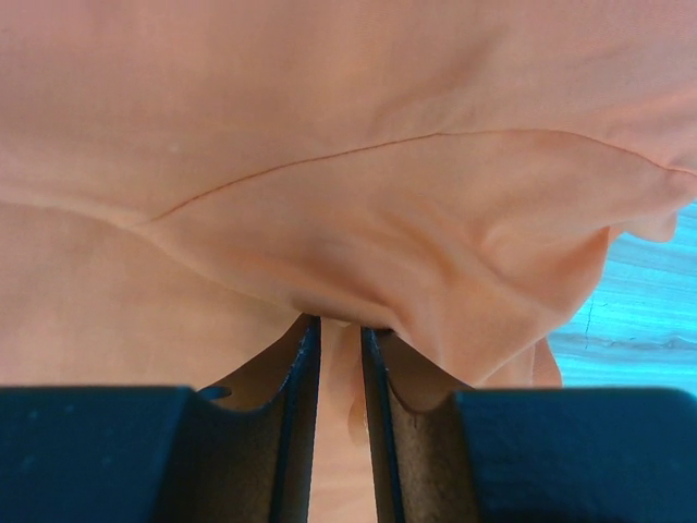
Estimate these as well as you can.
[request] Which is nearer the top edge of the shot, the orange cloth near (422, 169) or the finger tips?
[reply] the orange cloth near (422, 169)
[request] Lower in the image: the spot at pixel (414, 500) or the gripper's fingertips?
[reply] the spot at pixel (414, 500)
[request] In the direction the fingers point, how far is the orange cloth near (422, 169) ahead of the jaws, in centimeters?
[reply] 3.3
